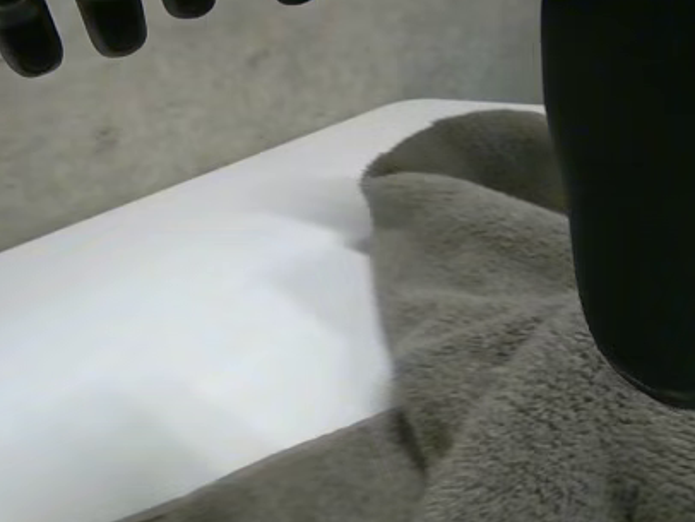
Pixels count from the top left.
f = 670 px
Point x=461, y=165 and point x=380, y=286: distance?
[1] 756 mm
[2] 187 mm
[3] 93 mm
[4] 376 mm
3

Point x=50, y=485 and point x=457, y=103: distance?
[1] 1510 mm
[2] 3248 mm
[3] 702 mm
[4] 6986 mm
3

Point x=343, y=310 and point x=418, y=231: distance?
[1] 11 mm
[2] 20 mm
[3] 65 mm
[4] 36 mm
3

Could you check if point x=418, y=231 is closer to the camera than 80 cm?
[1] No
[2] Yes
2

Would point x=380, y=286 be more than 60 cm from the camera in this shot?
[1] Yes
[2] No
2

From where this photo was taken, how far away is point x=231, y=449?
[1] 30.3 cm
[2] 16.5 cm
1

